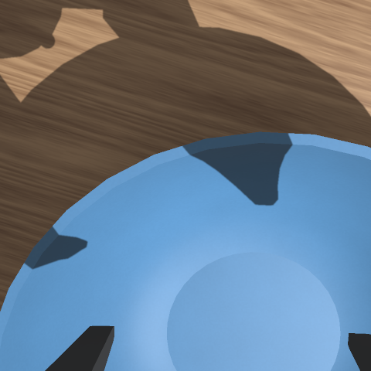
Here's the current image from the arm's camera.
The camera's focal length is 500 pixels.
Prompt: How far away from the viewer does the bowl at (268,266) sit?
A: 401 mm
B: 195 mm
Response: B: 195 mm

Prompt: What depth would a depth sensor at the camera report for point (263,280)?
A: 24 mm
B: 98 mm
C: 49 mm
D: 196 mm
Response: D: 196 mm

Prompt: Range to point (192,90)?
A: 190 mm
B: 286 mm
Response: A: 190 mm

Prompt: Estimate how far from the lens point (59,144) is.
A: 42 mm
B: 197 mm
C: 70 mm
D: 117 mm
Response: B: 197 mm

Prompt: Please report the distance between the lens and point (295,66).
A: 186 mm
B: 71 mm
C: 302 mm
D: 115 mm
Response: A: 186 mm

